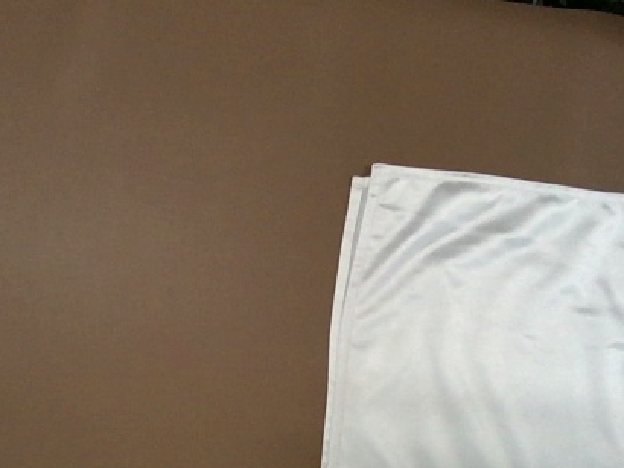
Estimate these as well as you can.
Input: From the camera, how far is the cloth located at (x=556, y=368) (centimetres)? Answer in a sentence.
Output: The estimated depth of the cloth located at (x=556, y=368) from the camera is 60.4 centimetres.
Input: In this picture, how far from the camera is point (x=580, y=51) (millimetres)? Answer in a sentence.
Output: Point (x=580, y=51) sits 650 millimetres from the camera.
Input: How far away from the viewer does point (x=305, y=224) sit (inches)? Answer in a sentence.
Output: In this image, the depth of point (x=305, y=224) is roughly 23.9 inches.
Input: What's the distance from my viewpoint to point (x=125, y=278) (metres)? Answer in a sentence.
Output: Seen from the camera, point (x=125, y=278) lies at a depth of 0.586 metres.
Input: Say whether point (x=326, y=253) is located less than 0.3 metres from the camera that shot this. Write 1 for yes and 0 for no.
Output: 0
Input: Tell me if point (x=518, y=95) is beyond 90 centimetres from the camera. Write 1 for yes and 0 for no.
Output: 0
